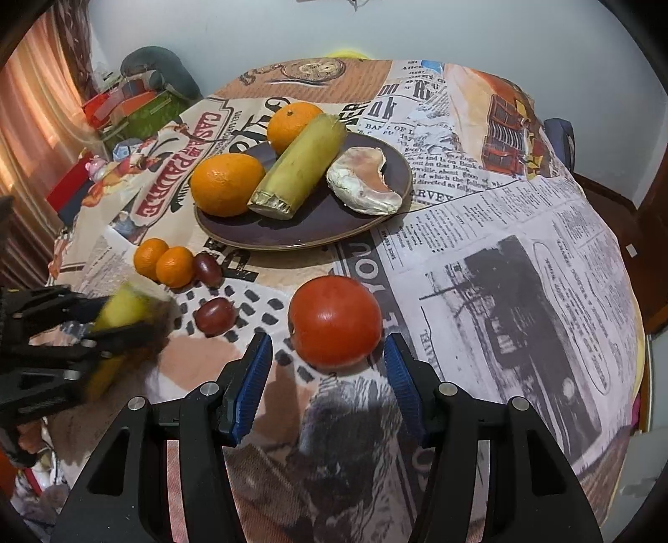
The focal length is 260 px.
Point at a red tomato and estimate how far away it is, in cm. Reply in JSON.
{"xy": [335, 321], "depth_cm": 11.0}
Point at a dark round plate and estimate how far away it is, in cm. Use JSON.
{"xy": [323, 219], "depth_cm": 18.9}
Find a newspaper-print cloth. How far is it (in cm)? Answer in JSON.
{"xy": [499, 276], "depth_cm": 14.9}
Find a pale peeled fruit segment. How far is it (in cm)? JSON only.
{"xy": [355, 180], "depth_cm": 17.4}
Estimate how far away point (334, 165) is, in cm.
19.4
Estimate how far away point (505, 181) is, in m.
0.20
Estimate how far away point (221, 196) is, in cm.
17.3
